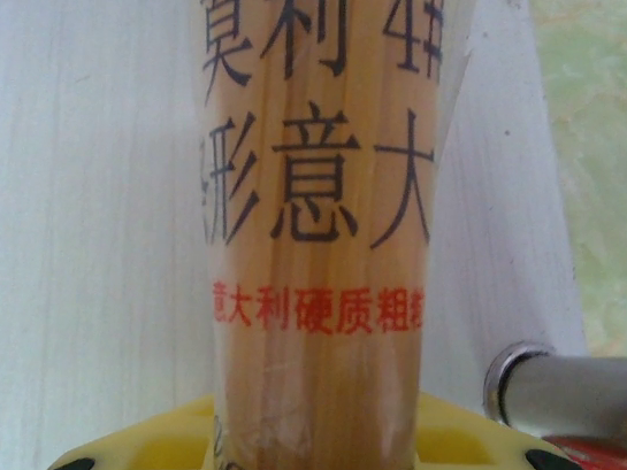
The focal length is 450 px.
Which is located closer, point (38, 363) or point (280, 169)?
point (280, 169)

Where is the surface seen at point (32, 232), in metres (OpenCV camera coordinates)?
(-0.072, -0.001, 0.111)

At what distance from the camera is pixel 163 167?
11.9 centimetres

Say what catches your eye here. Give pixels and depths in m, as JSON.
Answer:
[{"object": "spaghetti pack", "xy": [320, 241], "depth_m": 0.050}, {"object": "shelf", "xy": [56, 184], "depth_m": 0.115}]

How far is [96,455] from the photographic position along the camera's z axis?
0.062 metres

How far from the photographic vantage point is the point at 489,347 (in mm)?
130

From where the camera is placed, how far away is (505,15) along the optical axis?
0.513 ft

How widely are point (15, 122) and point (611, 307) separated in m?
0.253

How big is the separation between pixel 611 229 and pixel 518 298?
128mm

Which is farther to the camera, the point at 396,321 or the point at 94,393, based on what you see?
the point at 94,393

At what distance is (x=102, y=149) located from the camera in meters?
0.118

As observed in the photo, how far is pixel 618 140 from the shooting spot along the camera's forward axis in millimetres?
237

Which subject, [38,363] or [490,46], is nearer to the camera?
[38,363]

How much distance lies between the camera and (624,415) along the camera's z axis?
3.55 inches

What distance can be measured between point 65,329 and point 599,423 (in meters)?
0.124

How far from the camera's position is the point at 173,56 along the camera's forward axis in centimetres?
12.5

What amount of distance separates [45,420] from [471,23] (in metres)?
0.170

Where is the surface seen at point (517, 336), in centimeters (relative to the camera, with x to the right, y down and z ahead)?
(6.0, 3.0, 13.2)
